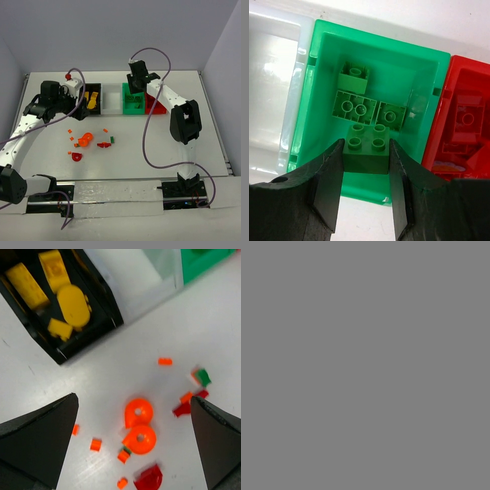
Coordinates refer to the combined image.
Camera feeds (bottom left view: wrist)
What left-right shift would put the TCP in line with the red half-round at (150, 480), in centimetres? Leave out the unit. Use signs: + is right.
2.0

